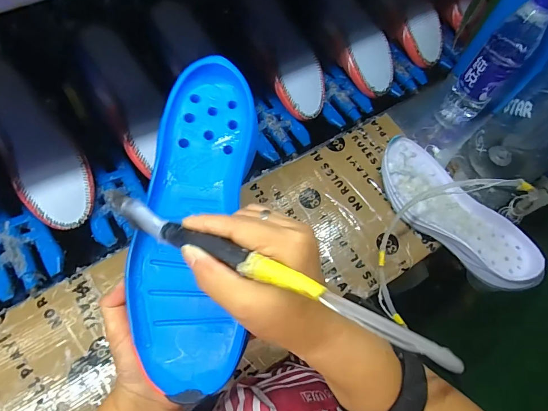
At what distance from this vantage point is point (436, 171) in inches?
21.12

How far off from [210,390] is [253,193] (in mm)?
308

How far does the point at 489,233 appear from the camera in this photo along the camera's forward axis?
50.2 centimetres

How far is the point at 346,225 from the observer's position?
52.3cm

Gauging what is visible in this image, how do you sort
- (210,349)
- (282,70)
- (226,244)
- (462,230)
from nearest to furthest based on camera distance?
(226,244), (210,349), (462,230), (282,70)

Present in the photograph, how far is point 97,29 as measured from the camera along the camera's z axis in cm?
54.7

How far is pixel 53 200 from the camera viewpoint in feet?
1.732

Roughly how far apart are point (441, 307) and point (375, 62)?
1.029 m

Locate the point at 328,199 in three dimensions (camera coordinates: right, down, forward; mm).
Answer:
(85, -9, 539)

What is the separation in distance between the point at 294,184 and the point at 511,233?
1.091ft

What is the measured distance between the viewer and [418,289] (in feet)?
4.426

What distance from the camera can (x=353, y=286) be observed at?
490 millimetres

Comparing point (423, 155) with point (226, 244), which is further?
point (423, 155)

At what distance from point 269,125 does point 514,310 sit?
5.197ft

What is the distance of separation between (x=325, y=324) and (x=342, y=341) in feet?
0.061

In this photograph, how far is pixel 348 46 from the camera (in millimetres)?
637

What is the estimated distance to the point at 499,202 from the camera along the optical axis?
54.7 centimetres

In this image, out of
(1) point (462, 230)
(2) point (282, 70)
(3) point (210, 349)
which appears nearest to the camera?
(3) point (210, 349)

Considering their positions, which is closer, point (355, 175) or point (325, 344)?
point (325, 344)

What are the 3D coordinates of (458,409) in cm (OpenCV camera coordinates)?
(13.3, 14.7, 24.2)

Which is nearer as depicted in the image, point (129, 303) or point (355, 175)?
point (129, 303)

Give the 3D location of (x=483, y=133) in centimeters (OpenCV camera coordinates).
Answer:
(33.6, -11.6, 53.6)

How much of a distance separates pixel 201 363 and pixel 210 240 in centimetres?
11.8
